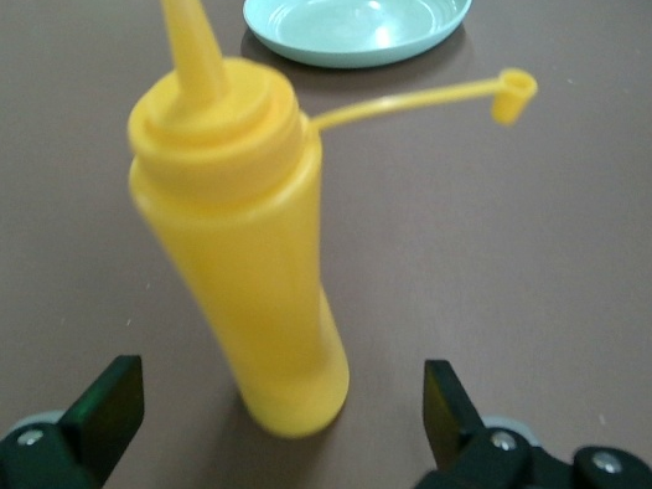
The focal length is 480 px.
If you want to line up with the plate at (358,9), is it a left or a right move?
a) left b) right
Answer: b) right
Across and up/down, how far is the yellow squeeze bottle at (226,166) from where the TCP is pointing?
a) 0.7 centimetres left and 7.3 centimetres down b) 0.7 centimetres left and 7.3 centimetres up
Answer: b) 0.7 centimetres left and 7.3 centimetres up
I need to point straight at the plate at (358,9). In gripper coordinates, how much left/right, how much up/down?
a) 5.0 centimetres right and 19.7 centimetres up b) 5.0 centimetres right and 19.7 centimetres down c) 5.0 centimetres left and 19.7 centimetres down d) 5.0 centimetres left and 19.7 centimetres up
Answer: a) 5.0 centimetres right and 19.7 centimetres up
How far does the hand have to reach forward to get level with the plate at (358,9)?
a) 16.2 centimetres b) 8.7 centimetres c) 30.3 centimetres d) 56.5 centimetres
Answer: c) 30.3 centimetres
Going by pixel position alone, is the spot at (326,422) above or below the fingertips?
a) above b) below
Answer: b) below
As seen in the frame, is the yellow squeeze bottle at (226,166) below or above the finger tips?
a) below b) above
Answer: b) above
